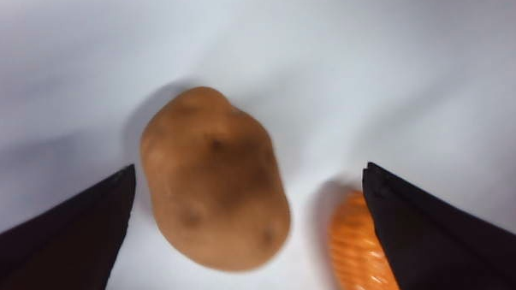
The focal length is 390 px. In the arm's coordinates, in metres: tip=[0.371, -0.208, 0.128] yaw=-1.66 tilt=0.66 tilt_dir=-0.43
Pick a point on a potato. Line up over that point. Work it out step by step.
Potato: at (216, 180)
Where the gripper would land: (229, 183)
Gap right in the image ≈ -0.006 m
Gap up in the image ≈ 0.001 m
Image right, in the arm's axes = (cos(yaw), sin(yaw)) = (cos(-1.66), sin(-1.66)) = (-0.089, -0.996)
Image up, in the arm's axes = (-sin(yaw), cos(yaw)) = (0.996, -0.089)
Move = gap right × image right + gap up × image up = -0.006 × (-0.089, -0.996) + 0.001 × (0.996, -0.089) = (0.002, 0.006) m
New position = tip + move = (0.371, -0.208) + (0.002, 0.006) = (0.373, -0.202) m
Length of the move = √(0.002² + 0.006²) = 0.006 m
Lined up before the move (within 0.02 m)? 0.006 < 0.02, so yes
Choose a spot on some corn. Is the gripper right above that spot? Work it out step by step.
Corn: at (360, 257)
Where the gripper would land: (229, 183)
Gap right in the image ≈ 0.069 m
Gap up in the image ≈ -0.035 m
Image right, in the arm's axes = (cos(yaw), sin(yaw)) = (cos(-1.66), sin(-1.66)) = (-0.089, -0.996)
Image up, in the arm's axes = (-sin(yaw), cos(yaw)) = (0.996, -0.089)
Move = gap right × image right + gap up × image up = 0.069 × (-0.089, -0.996) + (-0.035) × (0.996, -0.089) = (-0.041, -0.066) m
New position = tip + move = (0.371, -0.208) + (-0.041, -0.066) = (0.330, -0.274) m
Length of the move = √((-0.041)² + (-0.066)²) = 0.078 m
Lined up (within 0.02 m)? 0.078 ≥ 0.02, so no
